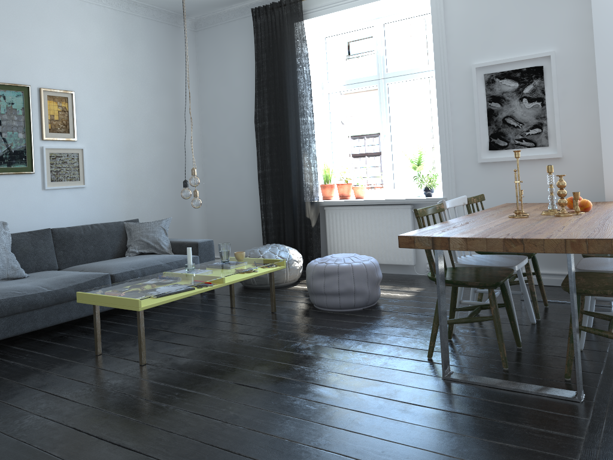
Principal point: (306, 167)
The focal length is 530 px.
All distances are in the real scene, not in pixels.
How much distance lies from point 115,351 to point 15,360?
0.61 meters

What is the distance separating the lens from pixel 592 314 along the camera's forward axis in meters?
2.72

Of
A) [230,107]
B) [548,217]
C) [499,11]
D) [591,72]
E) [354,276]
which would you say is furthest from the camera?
[230,107]

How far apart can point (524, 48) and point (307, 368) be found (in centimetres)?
329

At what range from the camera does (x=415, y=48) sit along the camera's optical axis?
561 cm

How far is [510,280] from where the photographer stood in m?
3.69

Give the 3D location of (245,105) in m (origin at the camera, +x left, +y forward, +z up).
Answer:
(0.73, 6.31, 0.74)

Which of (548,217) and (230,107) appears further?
(230,107)

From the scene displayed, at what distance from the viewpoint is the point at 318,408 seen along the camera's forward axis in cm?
235

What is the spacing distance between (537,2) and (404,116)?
1740mm

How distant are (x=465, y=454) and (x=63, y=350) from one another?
266 centimetres

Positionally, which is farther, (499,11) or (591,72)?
(499,11)

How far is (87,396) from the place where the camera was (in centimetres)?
264

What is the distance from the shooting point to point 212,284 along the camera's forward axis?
11.5 ft

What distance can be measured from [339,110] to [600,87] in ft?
9.23

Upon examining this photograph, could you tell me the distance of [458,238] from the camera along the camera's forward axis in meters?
2.45

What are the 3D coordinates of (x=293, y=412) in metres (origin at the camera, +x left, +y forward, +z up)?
(0.06, 2.32, -1.08)

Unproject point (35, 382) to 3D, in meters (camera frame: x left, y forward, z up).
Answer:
(1.48, 2.88, -1.18)

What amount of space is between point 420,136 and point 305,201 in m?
1.41

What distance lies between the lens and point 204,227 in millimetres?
6665

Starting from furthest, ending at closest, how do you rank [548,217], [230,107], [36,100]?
[230,107] > [36,100] > [548,217]

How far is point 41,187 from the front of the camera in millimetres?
4950

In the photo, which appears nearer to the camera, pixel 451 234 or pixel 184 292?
pixel 451 234
